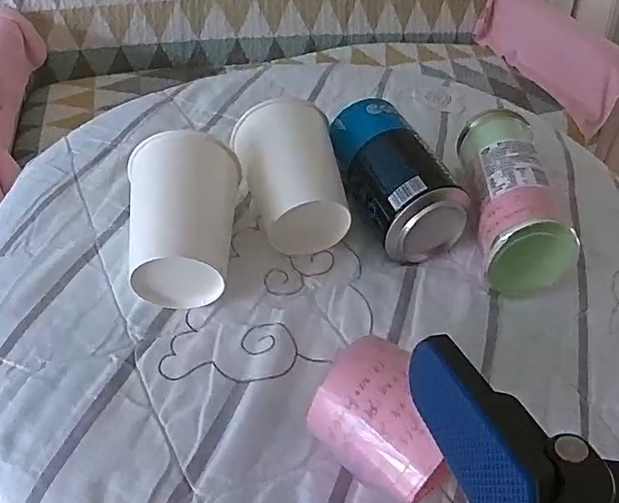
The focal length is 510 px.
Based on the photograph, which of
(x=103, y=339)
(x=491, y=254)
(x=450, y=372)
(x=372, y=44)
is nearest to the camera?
(x=450, y=372)

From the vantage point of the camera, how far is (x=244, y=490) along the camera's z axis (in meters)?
0.218

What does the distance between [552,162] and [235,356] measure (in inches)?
13.56

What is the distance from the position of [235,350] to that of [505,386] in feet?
0.508

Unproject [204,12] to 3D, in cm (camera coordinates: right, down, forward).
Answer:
(-25.7, -62.4, 122.3)

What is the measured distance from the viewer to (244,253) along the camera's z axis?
326 millimetres

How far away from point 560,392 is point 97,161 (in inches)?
14.50

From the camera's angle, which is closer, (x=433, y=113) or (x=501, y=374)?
(x=501, y=374)

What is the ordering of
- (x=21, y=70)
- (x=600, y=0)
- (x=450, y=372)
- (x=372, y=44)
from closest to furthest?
(x=450, y=372), (x=21, y=70), (x=372, y=44), (x=600, y=0)

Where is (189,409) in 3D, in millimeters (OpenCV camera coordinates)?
(-57, 80, 244)

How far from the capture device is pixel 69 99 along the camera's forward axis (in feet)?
3.572

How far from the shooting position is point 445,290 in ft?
1.059

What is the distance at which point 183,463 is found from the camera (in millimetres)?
223

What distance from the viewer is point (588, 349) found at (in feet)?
0.970

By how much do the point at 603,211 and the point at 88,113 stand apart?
1031 millimetres

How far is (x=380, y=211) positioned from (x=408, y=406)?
5.78 inches

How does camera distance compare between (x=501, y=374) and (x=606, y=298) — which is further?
(x=606, y=298)

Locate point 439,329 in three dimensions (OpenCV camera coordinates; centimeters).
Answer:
(7.9, 4.7, 30.0)

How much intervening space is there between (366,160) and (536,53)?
52.47 inches

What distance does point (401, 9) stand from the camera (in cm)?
141.7

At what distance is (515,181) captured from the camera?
312mm

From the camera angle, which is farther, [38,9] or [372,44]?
[372,44]

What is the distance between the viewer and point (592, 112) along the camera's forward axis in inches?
48.38
